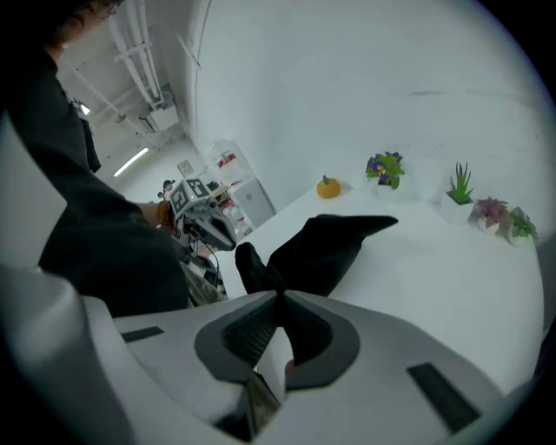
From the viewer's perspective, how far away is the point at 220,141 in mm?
1105

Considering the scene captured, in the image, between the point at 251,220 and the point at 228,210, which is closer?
the point at 251,220

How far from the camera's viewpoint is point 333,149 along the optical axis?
1.510ft

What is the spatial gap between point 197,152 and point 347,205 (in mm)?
5220

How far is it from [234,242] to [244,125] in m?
0.98

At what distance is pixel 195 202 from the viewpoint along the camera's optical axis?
0.26 m

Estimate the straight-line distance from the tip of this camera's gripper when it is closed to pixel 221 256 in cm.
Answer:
47.2

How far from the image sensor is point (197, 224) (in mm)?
255

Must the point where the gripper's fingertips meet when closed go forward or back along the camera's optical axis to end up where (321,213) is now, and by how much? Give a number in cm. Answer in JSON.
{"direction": "forward", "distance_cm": 36.0}

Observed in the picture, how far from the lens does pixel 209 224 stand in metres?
0.27

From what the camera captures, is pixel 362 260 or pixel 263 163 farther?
pixel 263 163

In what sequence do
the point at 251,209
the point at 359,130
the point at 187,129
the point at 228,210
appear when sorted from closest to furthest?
the point at 359,130, the point at 251,209, the point at 228,210, the point at 187,129

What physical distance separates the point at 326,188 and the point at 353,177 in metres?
0.12

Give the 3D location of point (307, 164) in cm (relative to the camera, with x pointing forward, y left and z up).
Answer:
(62.9, -14.8, 31.0)

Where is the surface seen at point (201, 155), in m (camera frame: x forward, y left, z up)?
(3.325, 2.331, 2.104)

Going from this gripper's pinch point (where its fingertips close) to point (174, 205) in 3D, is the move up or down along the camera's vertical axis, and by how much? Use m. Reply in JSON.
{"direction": "up", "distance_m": 0.097}

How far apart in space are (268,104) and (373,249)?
0.78m

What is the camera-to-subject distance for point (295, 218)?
1.687ft

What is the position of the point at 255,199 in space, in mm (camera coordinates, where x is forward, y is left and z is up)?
(1354, 249, 269)

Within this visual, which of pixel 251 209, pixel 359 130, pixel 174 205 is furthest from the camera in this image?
pixel 251 209

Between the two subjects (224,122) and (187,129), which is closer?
(224,122)

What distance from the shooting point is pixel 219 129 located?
4.115 feet

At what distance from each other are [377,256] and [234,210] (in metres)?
2.21

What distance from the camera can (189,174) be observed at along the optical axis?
4.02 meters

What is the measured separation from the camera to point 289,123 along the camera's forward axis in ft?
1.76

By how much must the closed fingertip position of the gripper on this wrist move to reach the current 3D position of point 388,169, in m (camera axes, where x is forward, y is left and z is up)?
(0.173, -0.307, 0.206)

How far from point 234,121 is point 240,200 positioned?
73.5cm
